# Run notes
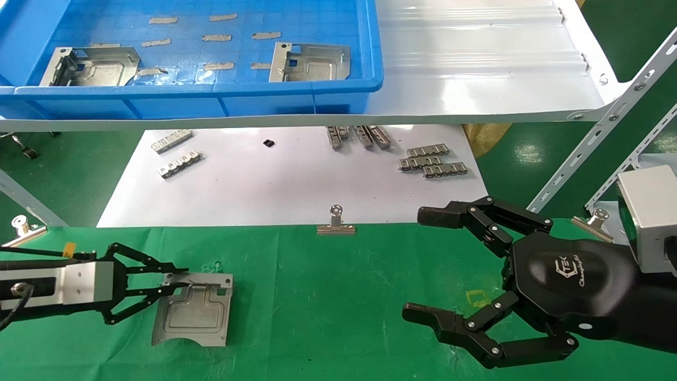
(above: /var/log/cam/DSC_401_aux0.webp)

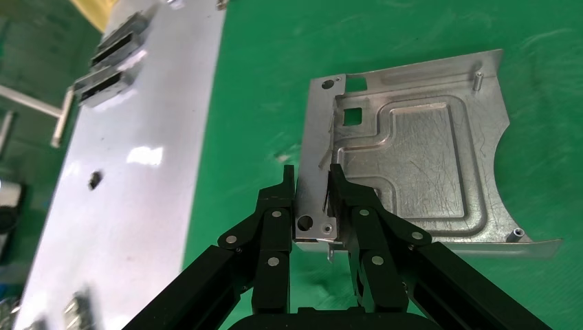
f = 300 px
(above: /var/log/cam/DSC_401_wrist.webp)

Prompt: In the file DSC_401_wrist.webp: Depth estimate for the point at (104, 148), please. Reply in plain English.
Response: The camera is 518 mm from the point at (104, 148).

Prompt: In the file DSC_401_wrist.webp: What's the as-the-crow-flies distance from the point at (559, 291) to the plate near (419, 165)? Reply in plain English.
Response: I get 86 mm.

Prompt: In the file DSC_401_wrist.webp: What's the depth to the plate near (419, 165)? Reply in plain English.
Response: 176 mm from the camera.

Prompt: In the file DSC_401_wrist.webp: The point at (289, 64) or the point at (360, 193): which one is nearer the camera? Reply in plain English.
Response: The point at (360, 193) is closest.

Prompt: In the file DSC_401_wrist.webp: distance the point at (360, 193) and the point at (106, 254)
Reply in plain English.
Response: Roughly 428 mm.

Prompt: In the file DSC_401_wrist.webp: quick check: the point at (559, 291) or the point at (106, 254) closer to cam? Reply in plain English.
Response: the point at (559, 291)

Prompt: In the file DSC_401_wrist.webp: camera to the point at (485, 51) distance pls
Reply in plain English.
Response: It's about 184 mm away.

